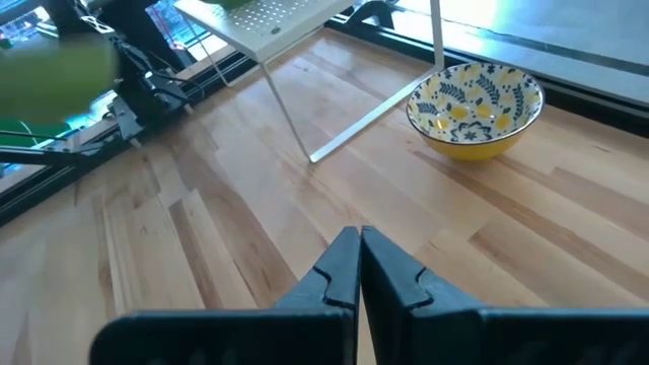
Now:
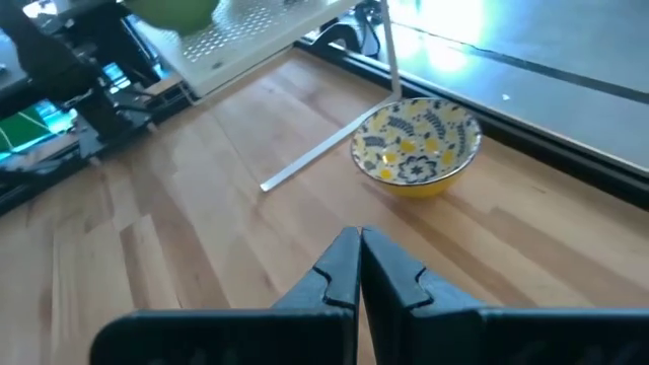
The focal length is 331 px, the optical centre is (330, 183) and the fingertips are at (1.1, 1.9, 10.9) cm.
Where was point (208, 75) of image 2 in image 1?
[267, 40]
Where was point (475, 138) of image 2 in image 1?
[536, 97]
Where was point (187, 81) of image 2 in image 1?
[239, 52]
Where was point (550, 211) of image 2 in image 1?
[618, 169]
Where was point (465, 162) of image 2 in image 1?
[526, 122]
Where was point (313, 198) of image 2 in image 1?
[364, 167]
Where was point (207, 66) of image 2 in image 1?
[265, 32]
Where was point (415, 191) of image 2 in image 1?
[474, 151]
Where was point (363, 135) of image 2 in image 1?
[416, 101]
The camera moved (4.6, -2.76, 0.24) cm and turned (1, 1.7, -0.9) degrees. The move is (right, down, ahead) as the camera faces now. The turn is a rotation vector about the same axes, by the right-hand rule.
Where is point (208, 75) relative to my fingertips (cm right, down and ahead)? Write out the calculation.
Same point in image 1: (267, 40)
Lens distortion: small
Corrected for the turn = (267, 40) rotated by (-1, -1.7, 0.9) degrees = (259, 45)
Disparity in x = 259 - 208 = 51 px
Pixels from centre = 259 - 330 = -71 px
Depth = (focal length × move right - pixels from centre × move ahead) / disparity = (331 × 4.6 - (-71) × 0.24) / 51 = (1522.6 - (-17.04)) / 51 = 1539.64 / 51 = 30.2 cm
Right of the camera ≈ -11.3 cm
Down from the camera ≈ -10.0 cm
Offset = (right, down, depth) - fingertips = (-11.3, -10.0, 30.2) - (1.1, 1.9, 10.9) = (-12.4, -11.9, 19.3) cm
Would closing now pinch that exact spot? no
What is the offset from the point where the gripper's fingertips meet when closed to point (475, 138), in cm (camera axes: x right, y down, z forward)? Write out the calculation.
Same point in image 1: (536, 97)
Lens distortion: small
Corrected for the turn = (536, 97) rotated by (-1, -1.7, 0.9) degrees = (523, 108)
Disparity in x = 523 - 475 = 48 px
Pixels from centre = 523 - 330 = 193 px
Depth = (focal length × move right - pixels from centre × move ahead) / disparity = (331 × 4.6 - 193 × 0.24) / 48 = (1522.6 - 46.32) / 48 = 1476.28 / 48 = 30.8 cm
Right of the camera = (x - centre x) × depth / focal length = (475 - 330) × 30.8 / 331 = 13.5 cm
Down from the camera = (y - centre y) × depth / focal length = (138 - 183) × 30.8 / 331 = -4.2 cm
Offset = (right, down, depth) - fingertips = (13.5, -4.2, 30.8) - (1.1, 1.9, 10.9) = (12.4, -6.1, 19.9) cm
Would closing now pinch that exact spot? no
